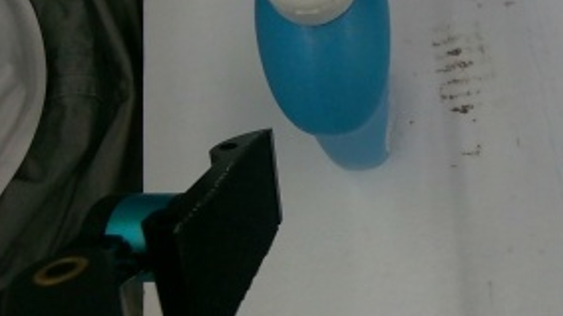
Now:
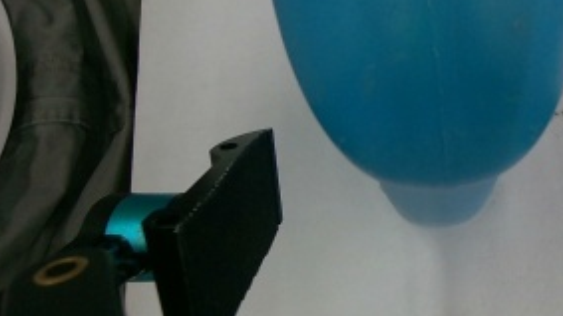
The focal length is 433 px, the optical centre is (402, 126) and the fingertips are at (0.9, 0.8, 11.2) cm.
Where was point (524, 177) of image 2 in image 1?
[421, 140]
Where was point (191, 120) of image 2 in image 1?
[188, 96]
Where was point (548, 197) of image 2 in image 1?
[436, 153]
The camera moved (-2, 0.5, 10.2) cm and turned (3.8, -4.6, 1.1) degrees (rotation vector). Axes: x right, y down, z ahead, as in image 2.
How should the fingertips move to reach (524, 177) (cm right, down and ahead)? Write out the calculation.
Match in image 1: (421, 140)
Lens distortion: small
With the camera's turn undone = (421, 140) rotated by (-3.8, 4.6, -1.1) degrees = (457, 168)
Disparity in x = 457 - 524 = -67 px
Pixels from centre = 457 - 402 = 55 px
Depth = (focal length × move right - pixels from centre × move ahead) / disparity = (433 × (-2) - 55 × 10.2) / (-67) = (-866 - 561) / (-67) = -1427 / (-67) = 21.3 cm
Right of the camera = (x - centre x) × depth / focal length = (524 - 402) × 21.3 / 433 = 6.0 cm
Down from the camera = (y - centre y) × depth / focal length = (177 - 126) × 21.3 / 433 = 2.5 cm
Offset = (right, down, depth) - fingertips = (6.0, 2.5, 21.3) - (0.9, 0.8, 11.2) = (5.1, 1.7, 10.1) cm
Is that point where the fingertips would close? no
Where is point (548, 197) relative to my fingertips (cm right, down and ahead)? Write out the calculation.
Match in image 1: (436, 153)
Lens distortion: small
With the camera's turn undone = (436, 153) rotated by (-3.8, 4.6, -1.1) degrees = (472, 181)
Disparity in x = 472 - 548 = -76 px
Pixels from centre = 472 - 402 = 70 px
Depth = (focal length × move right - pixels from centre × move ahead) / disparity = (433 × (-2) - 70 × 10.2) / (-76) = (-866 - 714) / (-76) = -1580 / (-76) = 20.8 cm
Right of the camera = (x - centre x) × depth / focal length = (548 - 402) × 20.8 / 433 = 7.0 cm
Down from the camera = (y - centre y) × depth / focal length = (197 - 126) × 20.8 / 433 = 3.4 cm
Offset = (right, down, depth) - fingertips = (7.0, 3.4, 20.8) - (0.9, 0.8, 11.2) = (6.1, 2.6, 9.6) cm
Is that point where the fingertips would close? no
